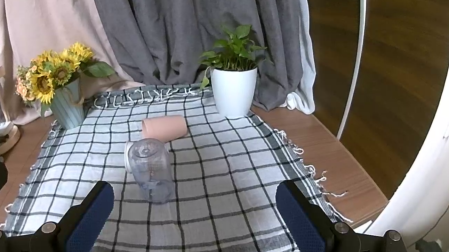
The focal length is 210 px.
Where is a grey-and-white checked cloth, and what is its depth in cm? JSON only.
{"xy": [221, 232], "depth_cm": 33.7}
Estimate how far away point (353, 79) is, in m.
0.436
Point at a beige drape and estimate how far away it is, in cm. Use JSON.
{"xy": [39, 5], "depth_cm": 52.6}
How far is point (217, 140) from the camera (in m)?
0.568
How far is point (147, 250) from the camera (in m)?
0.310
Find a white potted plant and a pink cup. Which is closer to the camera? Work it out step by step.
White potted plant: at (233, 66), depth ≈ 61.6 cm
Pink cup: at (165, 128), depth ≈ 54.2 cm
Compare the depths: 54.2 < 61.6
Answer: pink cup
